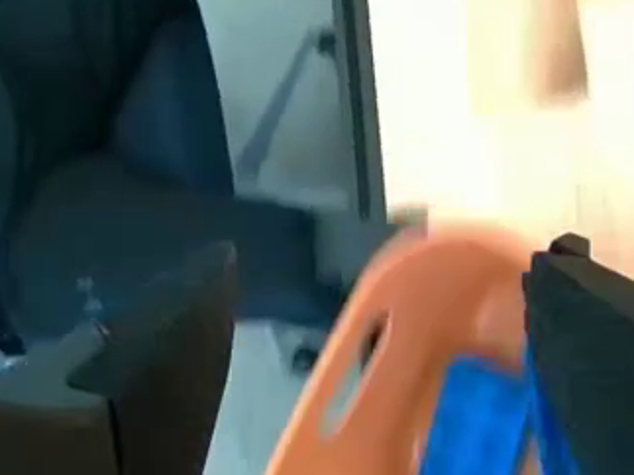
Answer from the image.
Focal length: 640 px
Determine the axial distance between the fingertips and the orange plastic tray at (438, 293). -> 10.9cm more.
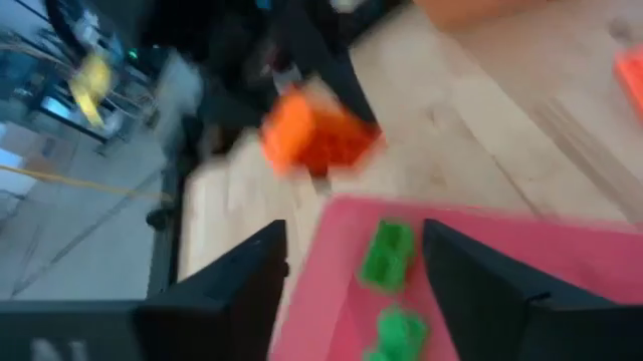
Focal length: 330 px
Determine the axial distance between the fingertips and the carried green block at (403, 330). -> 9.8cm more.
